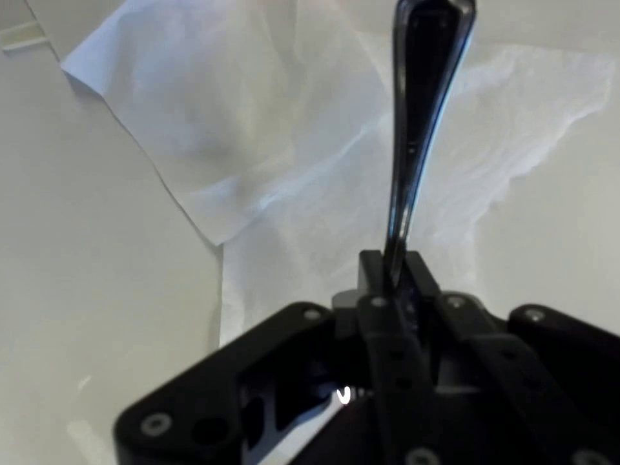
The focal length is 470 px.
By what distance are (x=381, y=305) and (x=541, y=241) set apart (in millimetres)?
154

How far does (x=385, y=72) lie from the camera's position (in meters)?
0.228

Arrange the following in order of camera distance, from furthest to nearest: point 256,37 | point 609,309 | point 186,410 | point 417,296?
point 609,309
point 256,37
point 417,296
point 186,410

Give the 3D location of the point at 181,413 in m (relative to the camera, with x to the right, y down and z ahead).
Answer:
(-0.024, 0.033, 0.086)

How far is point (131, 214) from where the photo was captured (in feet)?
0.845

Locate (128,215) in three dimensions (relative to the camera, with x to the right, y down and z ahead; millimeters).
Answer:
(-99, -9, 258)

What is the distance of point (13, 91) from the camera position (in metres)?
0.245

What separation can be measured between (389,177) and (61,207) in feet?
0.586

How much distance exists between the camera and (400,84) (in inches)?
5.04

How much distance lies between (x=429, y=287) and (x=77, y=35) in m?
0.210

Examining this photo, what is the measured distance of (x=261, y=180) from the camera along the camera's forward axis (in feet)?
0.805

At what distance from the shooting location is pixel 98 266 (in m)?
0.267

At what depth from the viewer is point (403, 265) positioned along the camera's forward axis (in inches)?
6.31

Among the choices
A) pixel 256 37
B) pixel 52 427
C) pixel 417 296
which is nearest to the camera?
pixel 417 296

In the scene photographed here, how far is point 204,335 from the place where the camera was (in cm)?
27.3

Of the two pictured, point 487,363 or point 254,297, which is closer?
point 487,363

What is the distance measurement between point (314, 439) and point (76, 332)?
240 mm

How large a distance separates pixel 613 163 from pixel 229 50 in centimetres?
19.4

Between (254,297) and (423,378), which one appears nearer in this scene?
(423,378)

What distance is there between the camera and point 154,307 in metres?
0.271

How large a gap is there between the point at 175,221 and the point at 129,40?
0.305ft

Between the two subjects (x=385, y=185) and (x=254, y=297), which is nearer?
(x=385, y=185)

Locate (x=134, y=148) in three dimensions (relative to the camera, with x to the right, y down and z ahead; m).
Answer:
(-0.092, -0.044, 0.248)
